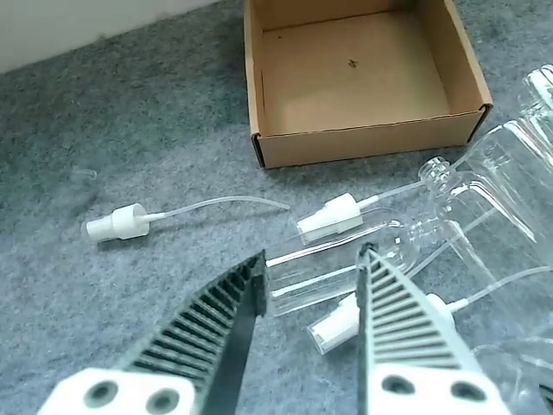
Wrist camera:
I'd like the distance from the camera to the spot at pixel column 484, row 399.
Roughly 2.8 in.
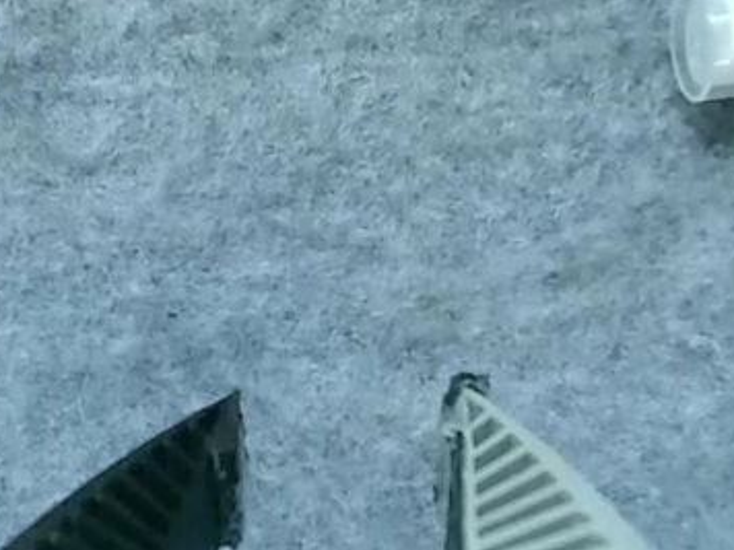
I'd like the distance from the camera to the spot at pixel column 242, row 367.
Roughly 6.5 in.
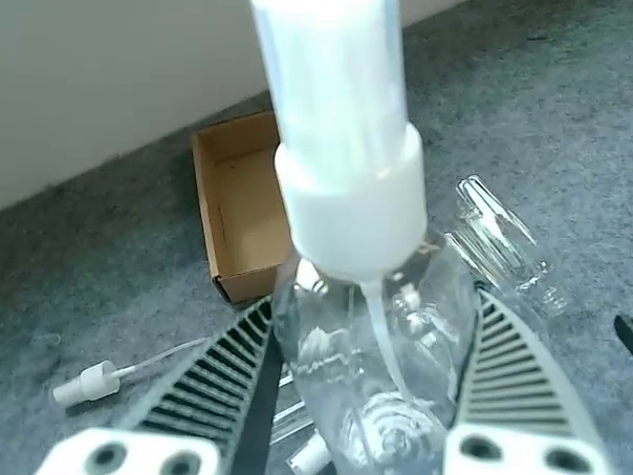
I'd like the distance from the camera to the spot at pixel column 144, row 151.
Roughly 19.1 in.
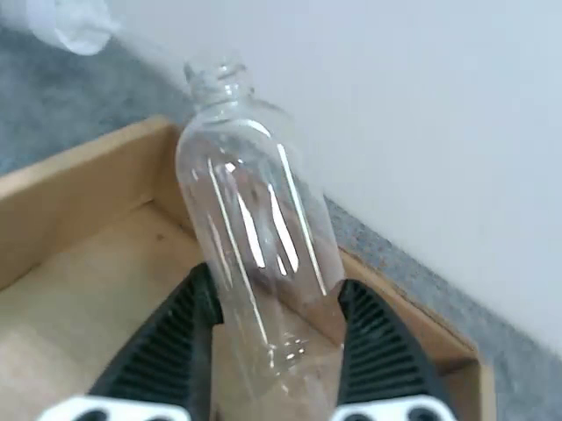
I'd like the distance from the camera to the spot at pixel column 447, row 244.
Roughly 11.5 in.
